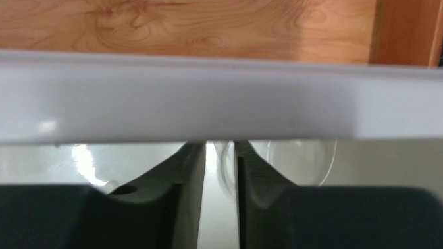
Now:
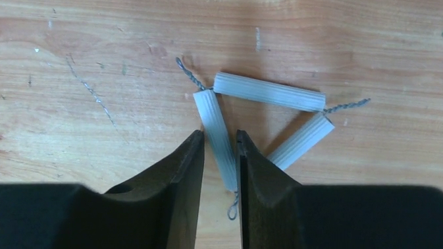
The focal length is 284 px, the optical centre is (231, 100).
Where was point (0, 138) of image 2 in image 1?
out of view
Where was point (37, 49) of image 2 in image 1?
out of view
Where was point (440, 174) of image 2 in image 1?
out of view
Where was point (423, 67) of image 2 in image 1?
out of view
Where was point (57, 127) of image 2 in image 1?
out of view
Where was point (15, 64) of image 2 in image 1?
out of view
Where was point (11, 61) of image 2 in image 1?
out of view
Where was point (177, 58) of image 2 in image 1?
out of view
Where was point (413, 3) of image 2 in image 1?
out of view
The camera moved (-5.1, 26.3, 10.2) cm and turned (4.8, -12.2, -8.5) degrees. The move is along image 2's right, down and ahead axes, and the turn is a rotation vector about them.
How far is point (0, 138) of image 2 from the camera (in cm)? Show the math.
Same point in image 1: out of view, so can't triangulate
Depth ≈ 15.6 cm
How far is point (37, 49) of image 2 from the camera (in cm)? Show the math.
Same point in image 1: out of view, so can't triangulate
Depth ≈ 14.5 cm
